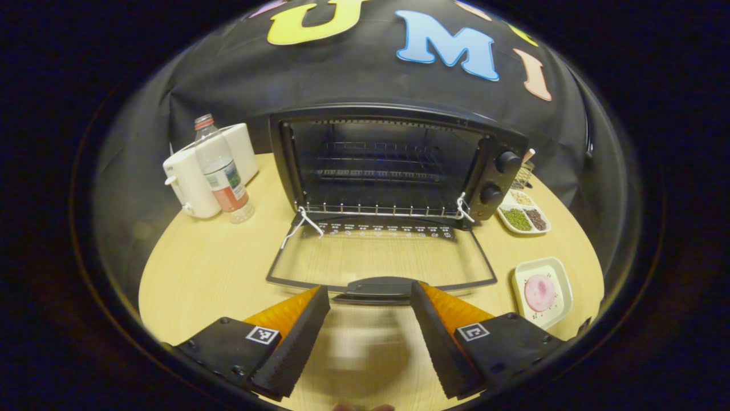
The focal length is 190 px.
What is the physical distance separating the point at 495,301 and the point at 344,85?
2.158 feet

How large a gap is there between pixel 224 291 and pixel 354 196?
0.280 metres

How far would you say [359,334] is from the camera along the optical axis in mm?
161

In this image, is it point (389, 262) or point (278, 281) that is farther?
point (389, 262)

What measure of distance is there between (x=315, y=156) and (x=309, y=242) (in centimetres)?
16.6

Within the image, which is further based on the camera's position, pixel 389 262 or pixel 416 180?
pixel 416 180

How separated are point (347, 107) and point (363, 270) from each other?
227 millimetres

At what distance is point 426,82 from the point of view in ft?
1.313

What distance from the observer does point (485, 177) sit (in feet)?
0.719

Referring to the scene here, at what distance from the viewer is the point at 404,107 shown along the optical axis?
6.60 inches

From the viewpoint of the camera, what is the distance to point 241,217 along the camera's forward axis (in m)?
0.293

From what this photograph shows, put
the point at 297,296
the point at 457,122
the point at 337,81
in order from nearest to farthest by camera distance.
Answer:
the point at 297,296 < the point at 457,122 < the point at 337,81

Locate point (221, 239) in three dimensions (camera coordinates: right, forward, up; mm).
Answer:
(-271, 259, -65)

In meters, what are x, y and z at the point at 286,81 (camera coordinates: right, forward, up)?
(-0.244, 0.383, 0.442)

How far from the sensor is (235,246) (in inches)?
9.87

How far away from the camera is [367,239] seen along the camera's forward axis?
10.72 inches

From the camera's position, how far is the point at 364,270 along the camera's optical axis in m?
0.230

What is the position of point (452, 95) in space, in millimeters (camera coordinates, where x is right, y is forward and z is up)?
(272, 418, 406)

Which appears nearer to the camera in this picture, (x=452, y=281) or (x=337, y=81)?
(x=452, y=281)

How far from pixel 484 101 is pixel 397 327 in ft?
2.343

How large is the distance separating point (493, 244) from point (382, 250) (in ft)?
0.661

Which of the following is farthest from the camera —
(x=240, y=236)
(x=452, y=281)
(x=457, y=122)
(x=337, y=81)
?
(x=337, y=81)

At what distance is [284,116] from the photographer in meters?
0.170
